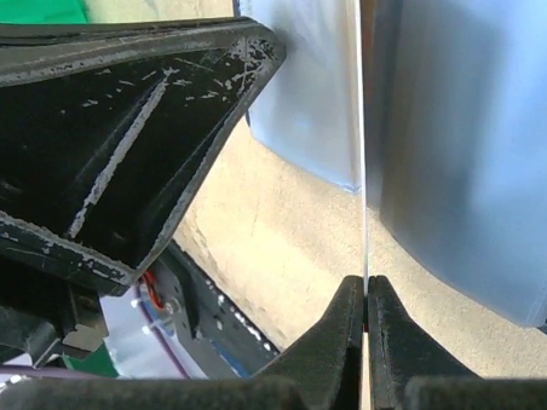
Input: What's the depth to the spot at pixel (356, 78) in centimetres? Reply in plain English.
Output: About 14.3 centimeters.
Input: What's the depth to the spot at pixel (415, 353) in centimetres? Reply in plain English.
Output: About 8.5 centimeters.
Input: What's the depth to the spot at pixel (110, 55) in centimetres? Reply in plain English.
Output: About 13.7 centimeters.
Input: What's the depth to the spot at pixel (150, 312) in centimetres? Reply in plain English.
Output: About 53.5 centimeters.
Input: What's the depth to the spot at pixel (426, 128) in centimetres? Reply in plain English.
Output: About 12.7 centimeters.
